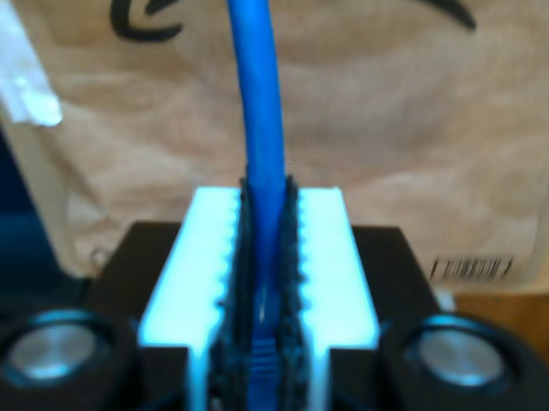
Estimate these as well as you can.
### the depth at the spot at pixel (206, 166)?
Maybe 48.4 centimetres.

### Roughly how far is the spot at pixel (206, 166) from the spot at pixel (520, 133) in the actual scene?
About 28.1 centimetres apart.

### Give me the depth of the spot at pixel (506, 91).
43.3 centimetres from the camera.

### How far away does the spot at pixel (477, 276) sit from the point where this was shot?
It's roughly 59.9 centimetres from the lens.

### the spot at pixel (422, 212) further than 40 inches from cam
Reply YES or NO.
NO

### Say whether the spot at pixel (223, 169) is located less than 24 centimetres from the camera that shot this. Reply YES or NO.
NO

